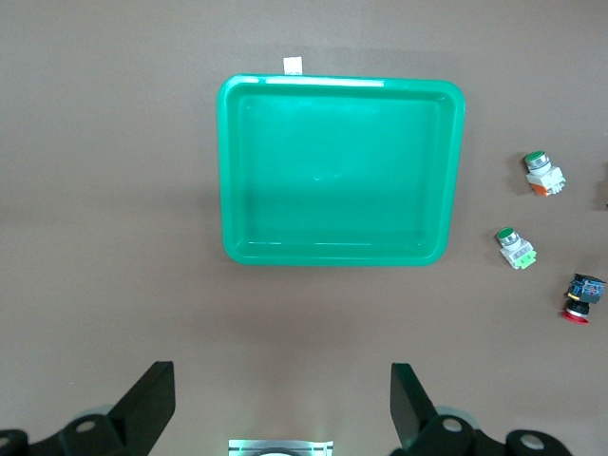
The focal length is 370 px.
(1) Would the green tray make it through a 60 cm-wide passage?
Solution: yes
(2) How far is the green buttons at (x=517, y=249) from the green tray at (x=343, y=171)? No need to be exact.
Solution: 29 cm
